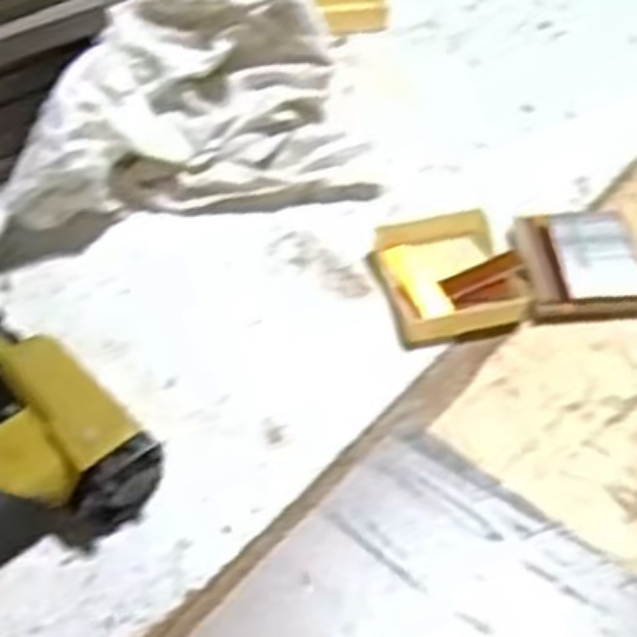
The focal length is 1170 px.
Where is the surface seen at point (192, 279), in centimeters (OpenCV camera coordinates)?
(-7.2, -2.3, 66.8)

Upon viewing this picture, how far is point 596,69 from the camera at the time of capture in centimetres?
80.6

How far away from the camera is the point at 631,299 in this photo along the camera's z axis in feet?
2.200

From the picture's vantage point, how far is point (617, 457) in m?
0.615

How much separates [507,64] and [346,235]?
0.199 meters

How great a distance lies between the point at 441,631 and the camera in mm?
545

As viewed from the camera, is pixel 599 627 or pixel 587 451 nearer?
pixel 599 627

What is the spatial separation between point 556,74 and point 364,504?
0.362 meters

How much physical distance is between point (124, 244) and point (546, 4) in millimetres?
365

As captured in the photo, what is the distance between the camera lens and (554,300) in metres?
0.663

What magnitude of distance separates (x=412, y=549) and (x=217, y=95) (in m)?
0.302

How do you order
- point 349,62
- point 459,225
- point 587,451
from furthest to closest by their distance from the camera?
point 349,62 > point 459,225 > point 587,451

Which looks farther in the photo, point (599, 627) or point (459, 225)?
point (459, 225)

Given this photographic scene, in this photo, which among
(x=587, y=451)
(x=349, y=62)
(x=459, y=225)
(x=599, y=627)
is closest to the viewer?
(x=599, y=627)

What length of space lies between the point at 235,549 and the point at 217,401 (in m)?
0.084

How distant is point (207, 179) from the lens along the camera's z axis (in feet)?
2.290

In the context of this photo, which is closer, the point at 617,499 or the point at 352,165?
the point at 617,499

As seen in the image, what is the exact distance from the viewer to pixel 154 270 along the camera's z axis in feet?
2.196

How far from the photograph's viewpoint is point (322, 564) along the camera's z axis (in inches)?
21.99

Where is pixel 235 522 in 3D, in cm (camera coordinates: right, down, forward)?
(-4.1, 10.1, 57.5)

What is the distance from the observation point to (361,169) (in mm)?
721

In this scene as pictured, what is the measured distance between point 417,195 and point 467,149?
0.059 metres

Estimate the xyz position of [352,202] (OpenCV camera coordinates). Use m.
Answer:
(0.021, -0.070, 0.710)
